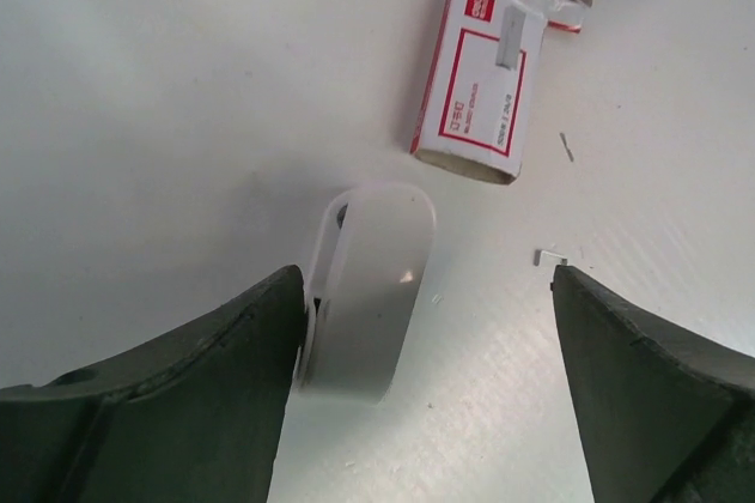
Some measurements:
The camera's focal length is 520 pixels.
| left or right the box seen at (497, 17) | Right. |
